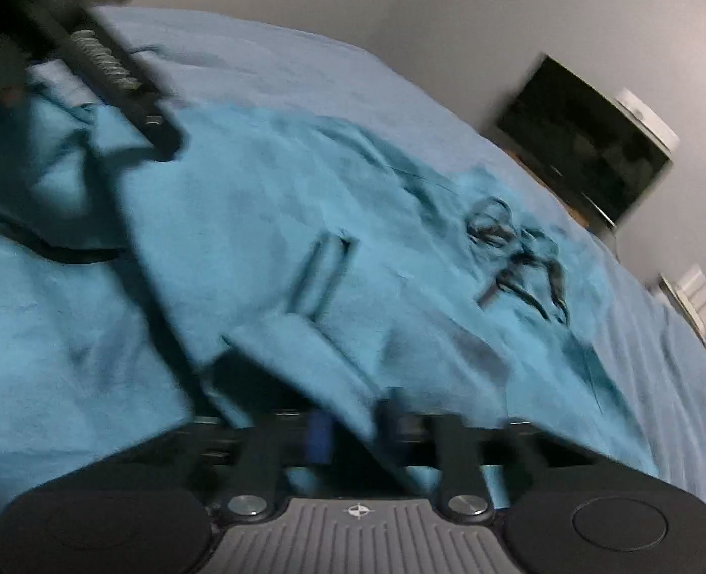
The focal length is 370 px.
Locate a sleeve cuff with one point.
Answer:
(300, 358)

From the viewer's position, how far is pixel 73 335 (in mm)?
129

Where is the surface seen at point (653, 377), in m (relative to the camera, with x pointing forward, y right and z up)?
(0.443, 0.481, -0.137)

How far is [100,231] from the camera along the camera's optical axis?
14.8 cm

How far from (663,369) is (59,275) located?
786 mm

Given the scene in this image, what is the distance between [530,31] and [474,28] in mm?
326

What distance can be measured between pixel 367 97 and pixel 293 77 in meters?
0.155

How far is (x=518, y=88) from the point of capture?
160.3 cm

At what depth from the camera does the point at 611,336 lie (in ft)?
1.492

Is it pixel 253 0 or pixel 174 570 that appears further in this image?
pixel 253 0

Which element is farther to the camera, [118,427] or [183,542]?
[118,427]

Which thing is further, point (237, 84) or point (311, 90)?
point (311, 90)

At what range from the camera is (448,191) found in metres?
0.385

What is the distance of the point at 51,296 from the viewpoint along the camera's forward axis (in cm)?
12.8

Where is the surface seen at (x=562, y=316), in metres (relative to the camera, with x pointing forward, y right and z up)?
(0.375, 0.236, -0.031)

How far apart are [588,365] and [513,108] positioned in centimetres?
158.1

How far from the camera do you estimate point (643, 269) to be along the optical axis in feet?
4.536

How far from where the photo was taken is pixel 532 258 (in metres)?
0.417
